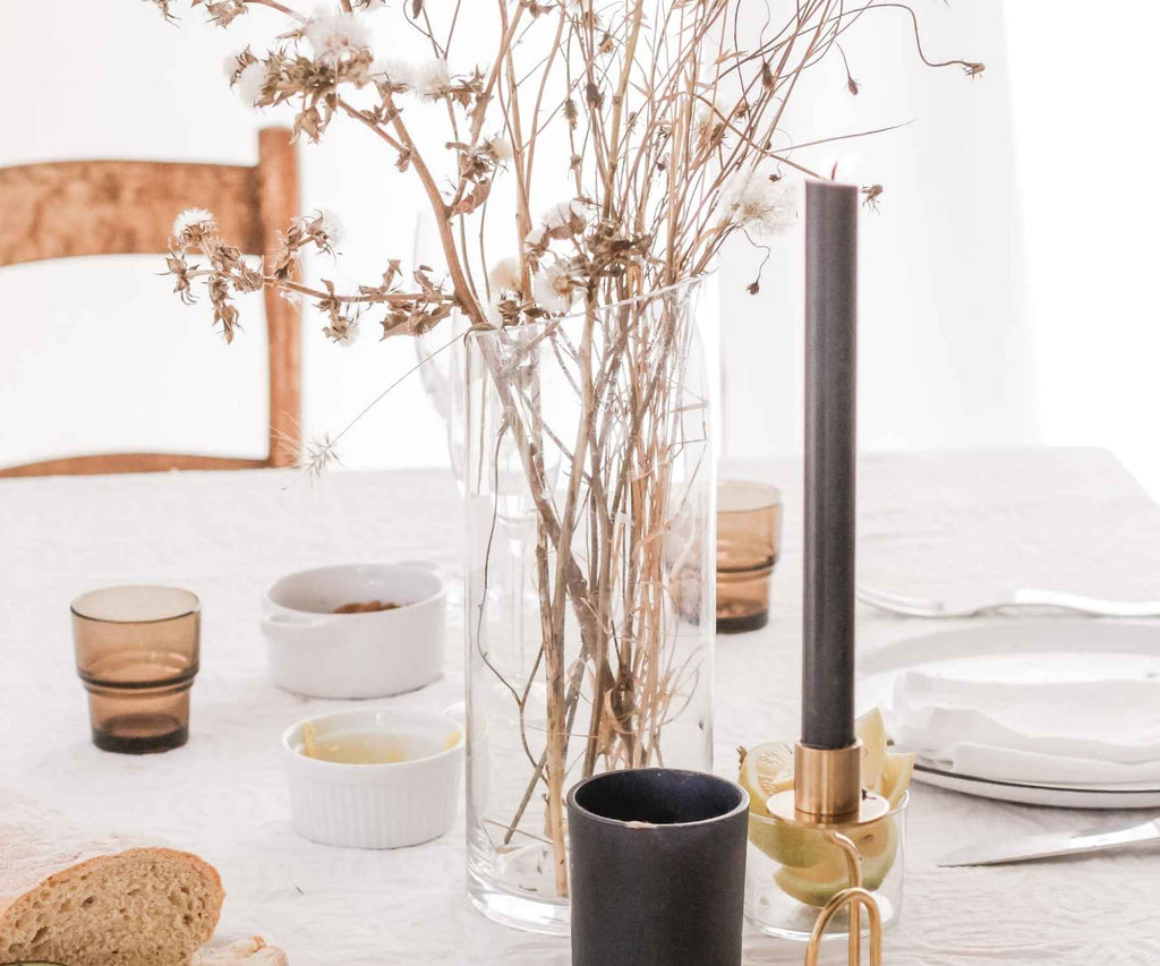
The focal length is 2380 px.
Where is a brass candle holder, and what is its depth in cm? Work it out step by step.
Position in the image: (836, 821)
Endpoints: (820, 750), (858, 965)
Span in pixels = √((858 - 820)² + (965 - 750)²) = 218 px
True span ≈ 8.9 cm
Distance = focal length · true span / span in pixels = 2380 · 8.9 / 218 = 97.2 cm
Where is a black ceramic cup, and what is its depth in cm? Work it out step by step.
Position in the image: (658, 870)
Endpoints: (654, 965), (660, 768)
Span in pixels = √((660 - 654)² + (965 - 768)²) = 197 px
True span ≈ 8.1 cm
Distance = focal length · true span / span in pixels = 2380 · 8.1 / 197 = 97.9 cm
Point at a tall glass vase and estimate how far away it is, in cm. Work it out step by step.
Position in the image: (583, 575)
Endpoints: (537, 928), (621, 301)
Span in pixels = √((621 - 537)² + (928 - 301)²) = 633 px
True span ≈ 28.8 cm
Distance = focal length · true span / span in pixels = 2380 · 28.8 / 633 = 108.3 cm
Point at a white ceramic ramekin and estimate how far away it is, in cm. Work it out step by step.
Position in the image: (355, 635)
Endpoints: (267, 638), (445, 622)
Span in pixels = √((445 - 267)² + (638 - 622)²) = 179 px
True span ≈ 10.8 cm
Distance = focal length · true span / span in pixels = 2380 · 10.8 / 179 = 143.6 cm
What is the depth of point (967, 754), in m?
1.247
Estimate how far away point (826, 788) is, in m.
0.970
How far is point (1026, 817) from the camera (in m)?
1.238
